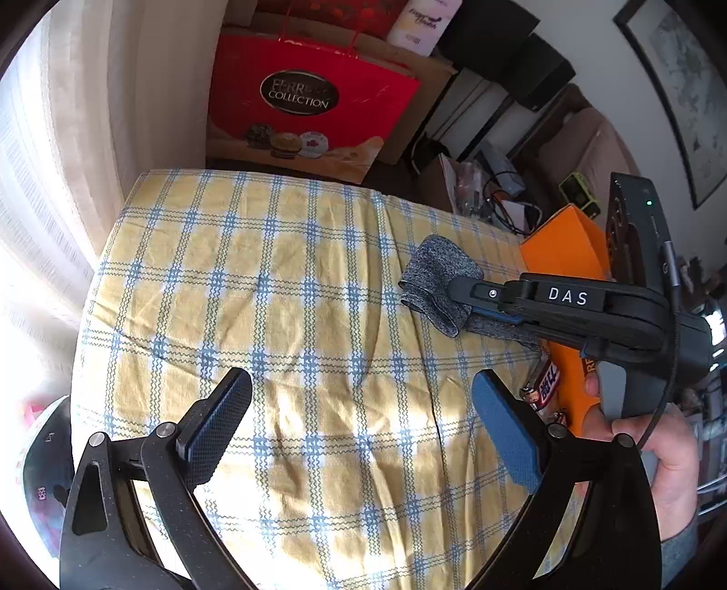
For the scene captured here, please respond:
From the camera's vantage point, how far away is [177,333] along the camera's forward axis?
0.13 metres

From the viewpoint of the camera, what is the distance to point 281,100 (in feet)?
1.09

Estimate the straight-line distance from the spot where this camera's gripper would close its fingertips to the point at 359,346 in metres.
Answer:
0.04

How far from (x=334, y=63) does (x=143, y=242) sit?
0.33 meters

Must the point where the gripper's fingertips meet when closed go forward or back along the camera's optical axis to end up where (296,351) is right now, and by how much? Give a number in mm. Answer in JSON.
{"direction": "forward", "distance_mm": 22}

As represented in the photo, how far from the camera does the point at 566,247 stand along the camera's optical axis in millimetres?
240

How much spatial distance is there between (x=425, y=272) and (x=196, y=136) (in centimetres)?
30.3

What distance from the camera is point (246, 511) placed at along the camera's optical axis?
0.333 ft

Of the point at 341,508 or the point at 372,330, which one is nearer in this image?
the point at 341,508

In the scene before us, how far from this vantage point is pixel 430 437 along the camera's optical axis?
0.16 metres

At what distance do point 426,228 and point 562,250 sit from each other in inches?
6.32

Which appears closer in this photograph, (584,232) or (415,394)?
(415,394)

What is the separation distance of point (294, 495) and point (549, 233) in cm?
34.1

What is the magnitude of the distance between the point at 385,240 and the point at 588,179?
2.877 feet

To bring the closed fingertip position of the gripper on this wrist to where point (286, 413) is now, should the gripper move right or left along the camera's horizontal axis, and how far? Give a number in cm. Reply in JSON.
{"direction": "left", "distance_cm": 3.9}

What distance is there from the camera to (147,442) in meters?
0.06

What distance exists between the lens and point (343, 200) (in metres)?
0.22

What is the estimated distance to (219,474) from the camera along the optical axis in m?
0.11

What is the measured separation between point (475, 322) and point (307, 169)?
1.312 feet

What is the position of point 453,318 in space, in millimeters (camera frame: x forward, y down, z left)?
(201, 19, -69)

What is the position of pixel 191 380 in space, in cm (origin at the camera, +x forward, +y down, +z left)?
(12.3, 4.6, 8.9)

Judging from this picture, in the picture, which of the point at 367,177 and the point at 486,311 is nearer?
the point at 486,311

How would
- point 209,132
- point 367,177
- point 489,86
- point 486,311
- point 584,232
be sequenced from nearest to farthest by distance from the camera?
point 486,311
point 584,232
point 209,132
point 367,177
point 489,86

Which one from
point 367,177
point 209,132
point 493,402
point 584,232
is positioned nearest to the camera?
point 493,402

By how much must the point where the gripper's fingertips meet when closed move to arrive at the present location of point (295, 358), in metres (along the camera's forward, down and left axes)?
(0.020, 0.002, 0.036)

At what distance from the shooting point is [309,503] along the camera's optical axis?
116 millimetres

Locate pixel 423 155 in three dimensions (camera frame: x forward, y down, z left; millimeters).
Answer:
(787, -429, -196)
